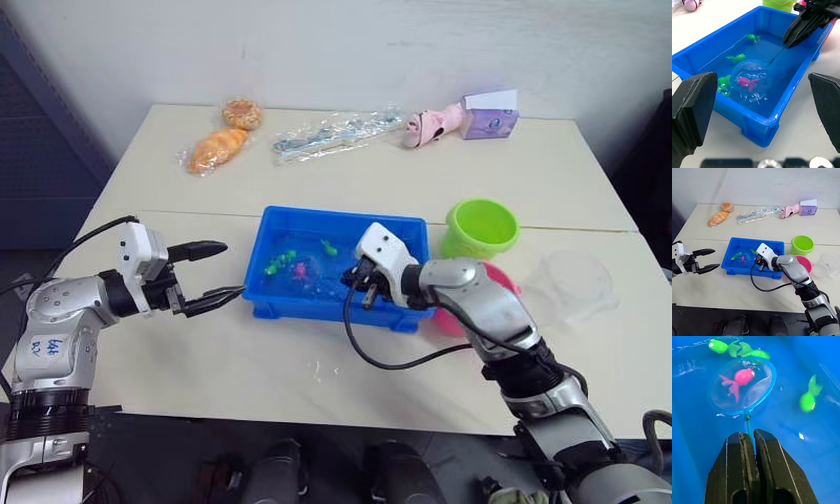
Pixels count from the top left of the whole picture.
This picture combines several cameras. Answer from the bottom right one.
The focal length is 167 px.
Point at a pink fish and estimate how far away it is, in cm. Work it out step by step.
Location: (739, 379)
Edge pixels: (728, 388), (752, 370)
Span in pixels = √((752 − 728)² + (388 − 370)²) = 30 px
Physical span ≈ 3.0 cm
Depth = focal length × physical span / span in pixels = 167 × 3.0 / 30 = 16.7 cm
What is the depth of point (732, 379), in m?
0.17
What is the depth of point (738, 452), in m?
0.07
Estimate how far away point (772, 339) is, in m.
0.21
